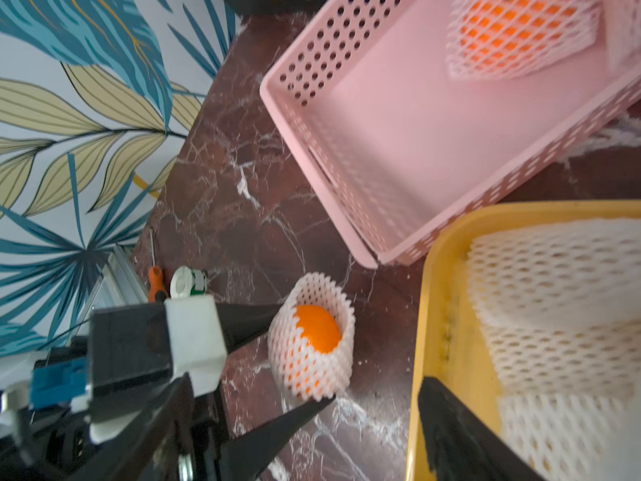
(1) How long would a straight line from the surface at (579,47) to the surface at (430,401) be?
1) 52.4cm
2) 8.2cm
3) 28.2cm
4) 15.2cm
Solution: 3
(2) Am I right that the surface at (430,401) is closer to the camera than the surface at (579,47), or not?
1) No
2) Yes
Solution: 2
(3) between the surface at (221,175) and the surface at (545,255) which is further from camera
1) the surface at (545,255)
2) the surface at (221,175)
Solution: 2
